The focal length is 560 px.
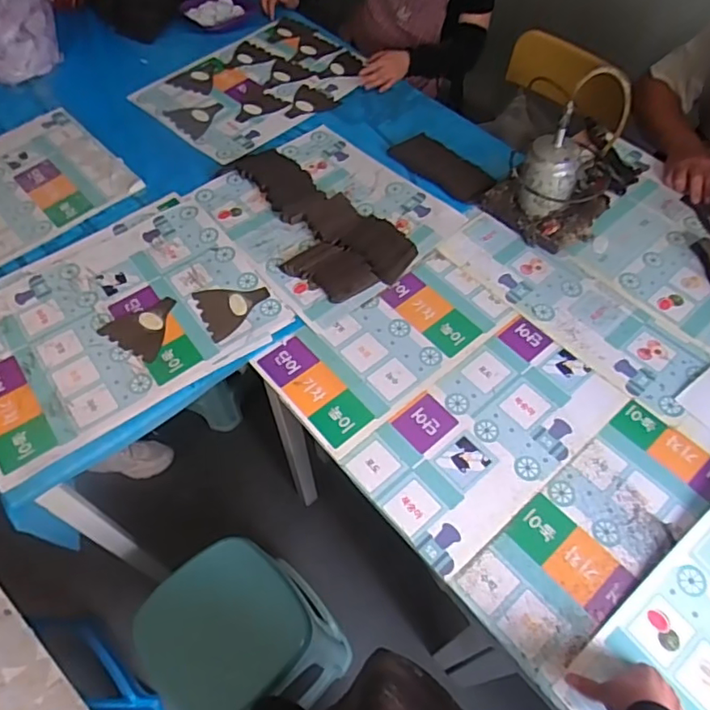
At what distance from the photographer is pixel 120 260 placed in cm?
107.9

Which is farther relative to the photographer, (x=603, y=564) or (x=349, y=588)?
(x=349, y=588)

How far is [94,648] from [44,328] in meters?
0.722

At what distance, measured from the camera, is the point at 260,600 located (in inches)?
40.27

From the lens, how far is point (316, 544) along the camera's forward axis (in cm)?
158.1

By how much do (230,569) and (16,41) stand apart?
129.4cm

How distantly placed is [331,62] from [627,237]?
2.711ft

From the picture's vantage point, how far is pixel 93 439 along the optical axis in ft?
2.921

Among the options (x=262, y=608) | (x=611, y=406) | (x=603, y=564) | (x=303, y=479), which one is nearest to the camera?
(x=603, y=564)

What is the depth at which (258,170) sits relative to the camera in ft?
3.886

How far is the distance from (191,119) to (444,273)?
70.5cm

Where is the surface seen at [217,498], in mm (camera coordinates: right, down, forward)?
(-398, 416, 1636)

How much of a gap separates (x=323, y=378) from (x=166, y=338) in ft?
0.932

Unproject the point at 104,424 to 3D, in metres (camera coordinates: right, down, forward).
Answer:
(-0.400, 0.110, 0.901)

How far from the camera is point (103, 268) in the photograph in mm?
1067

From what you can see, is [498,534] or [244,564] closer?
[498,534]

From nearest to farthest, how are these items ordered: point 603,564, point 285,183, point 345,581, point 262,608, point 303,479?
point 603,564
point 262,608
point 285,183
point 303,479
point 345,581

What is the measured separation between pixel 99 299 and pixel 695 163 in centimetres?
113.4

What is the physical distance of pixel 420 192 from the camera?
1126 millimetres

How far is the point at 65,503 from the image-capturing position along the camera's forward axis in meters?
1.079

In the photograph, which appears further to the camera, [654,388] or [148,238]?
[148,238]

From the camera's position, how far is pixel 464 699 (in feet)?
4.351

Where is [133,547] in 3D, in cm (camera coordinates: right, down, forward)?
(-47.1, 41.0, 119.8)
